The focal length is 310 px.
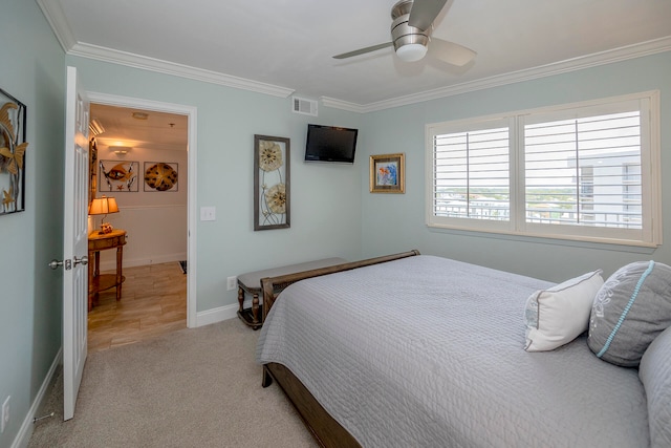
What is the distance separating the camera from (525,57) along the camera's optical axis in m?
2.55

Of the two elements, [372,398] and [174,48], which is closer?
[372,398]

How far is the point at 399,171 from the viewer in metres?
3.77

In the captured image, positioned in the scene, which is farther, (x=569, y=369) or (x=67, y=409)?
(x=67, y=409)

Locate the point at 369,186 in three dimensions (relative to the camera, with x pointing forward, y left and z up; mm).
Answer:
(4117, -458, 507)

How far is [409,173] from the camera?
3.71 meters

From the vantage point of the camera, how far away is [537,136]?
2795 mm

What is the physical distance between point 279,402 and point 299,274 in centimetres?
81

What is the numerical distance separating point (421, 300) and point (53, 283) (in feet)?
8.26

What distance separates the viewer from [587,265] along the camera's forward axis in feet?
8.61

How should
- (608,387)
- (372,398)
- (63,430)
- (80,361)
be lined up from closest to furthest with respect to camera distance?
1. (608,387)
2. (372,398)
3. (63,430)
4. (80,361)

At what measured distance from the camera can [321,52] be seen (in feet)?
8.20

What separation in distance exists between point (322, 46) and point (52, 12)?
1.70 m

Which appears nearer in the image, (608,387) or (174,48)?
(608,387)

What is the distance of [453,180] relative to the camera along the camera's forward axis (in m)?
3.35

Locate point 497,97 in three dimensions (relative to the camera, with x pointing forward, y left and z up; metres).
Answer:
(3.03, -1.60, 1.25)

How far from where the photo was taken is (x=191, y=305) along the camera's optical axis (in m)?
2.98

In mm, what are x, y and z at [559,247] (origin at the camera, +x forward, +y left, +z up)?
(2742, -2003, -206)

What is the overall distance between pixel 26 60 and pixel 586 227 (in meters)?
3.97

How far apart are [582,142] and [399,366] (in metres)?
2.63

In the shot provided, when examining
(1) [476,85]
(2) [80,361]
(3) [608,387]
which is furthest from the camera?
(1) [476,85]

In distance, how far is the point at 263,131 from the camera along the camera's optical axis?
331cm

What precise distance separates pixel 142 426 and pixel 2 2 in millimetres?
2178
